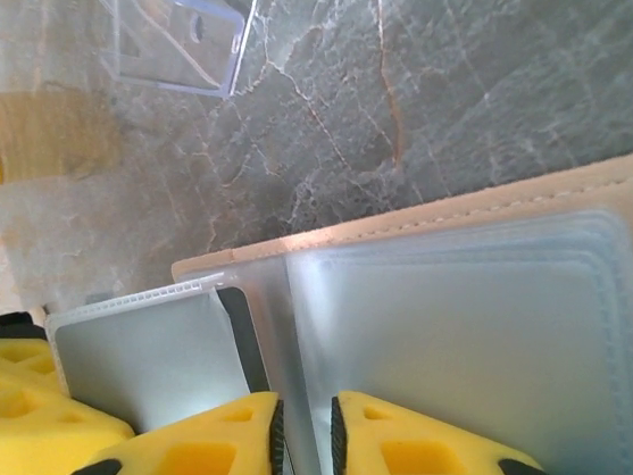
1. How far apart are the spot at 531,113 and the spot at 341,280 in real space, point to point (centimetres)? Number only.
4.9
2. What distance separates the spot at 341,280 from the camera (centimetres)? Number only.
9.7
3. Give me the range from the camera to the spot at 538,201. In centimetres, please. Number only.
6.8
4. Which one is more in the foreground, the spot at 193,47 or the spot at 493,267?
spot at 493,267
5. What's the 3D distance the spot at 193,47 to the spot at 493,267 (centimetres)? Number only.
10.4
